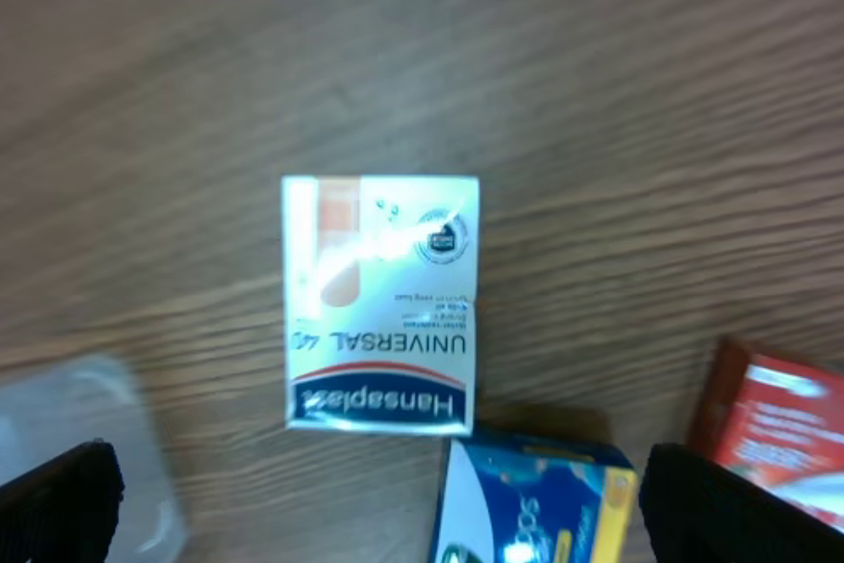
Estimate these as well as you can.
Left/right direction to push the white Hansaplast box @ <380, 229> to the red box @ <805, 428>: right.
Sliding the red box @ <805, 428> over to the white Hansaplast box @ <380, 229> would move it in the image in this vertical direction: up.
